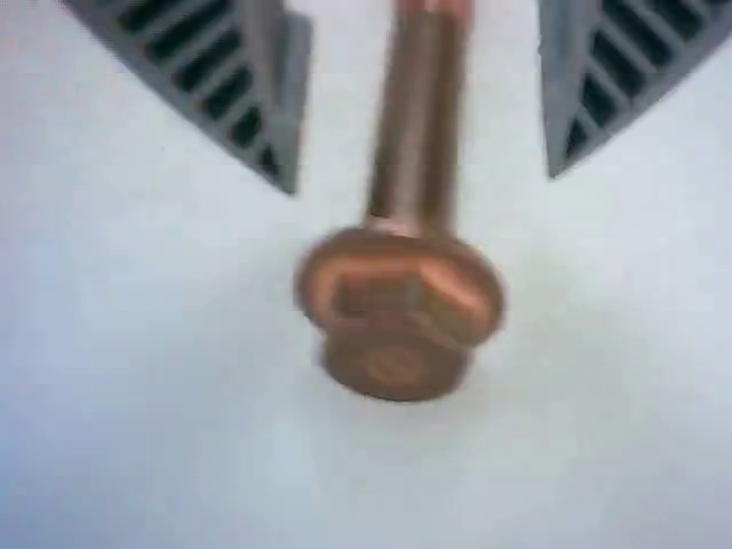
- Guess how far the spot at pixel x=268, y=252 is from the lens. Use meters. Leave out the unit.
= 0.156
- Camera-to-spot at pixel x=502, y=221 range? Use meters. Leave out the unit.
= 0.145
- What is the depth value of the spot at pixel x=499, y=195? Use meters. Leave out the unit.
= 0.142
